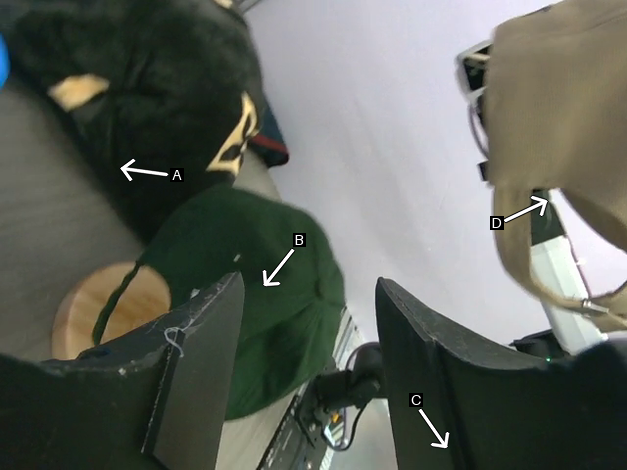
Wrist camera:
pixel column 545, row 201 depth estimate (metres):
0.454
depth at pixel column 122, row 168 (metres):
0.414
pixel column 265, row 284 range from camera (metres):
0.258
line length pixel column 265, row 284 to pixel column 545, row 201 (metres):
0.374
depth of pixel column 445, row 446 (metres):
0.073
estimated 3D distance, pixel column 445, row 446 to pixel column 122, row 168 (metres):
0.429
